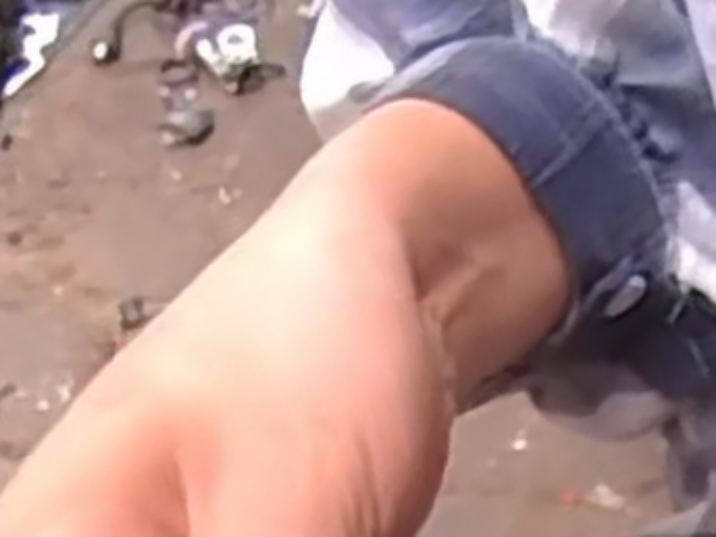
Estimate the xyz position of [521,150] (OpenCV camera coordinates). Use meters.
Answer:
(0.034, -0.025, 0.303)

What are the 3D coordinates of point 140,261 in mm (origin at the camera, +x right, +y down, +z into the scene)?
(-149, -5, 1012)

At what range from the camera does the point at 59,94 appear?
3.577ft

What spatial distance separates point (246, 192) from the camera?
1.055 meters

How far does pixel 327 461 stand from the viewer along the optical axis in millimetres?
219

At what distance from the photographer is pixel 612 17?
13.05 inches

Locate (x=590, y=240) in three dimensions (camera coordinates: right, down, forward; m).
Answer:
(0.050, -0.006, 0.316)

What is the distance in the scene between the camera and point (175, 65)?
3.642 ft

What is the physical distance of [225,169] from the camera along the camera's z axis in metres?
1.065

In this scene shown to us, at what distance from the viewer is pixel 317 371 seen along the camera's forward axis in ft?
0.753

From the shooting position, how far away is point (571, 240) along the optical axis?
31.2 cm

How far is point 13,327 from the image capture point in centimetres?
96.0

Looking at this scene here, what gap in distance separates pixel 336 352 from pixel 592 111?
11.7 cm

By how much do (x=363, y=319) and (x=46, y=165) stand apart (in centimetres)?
84.6
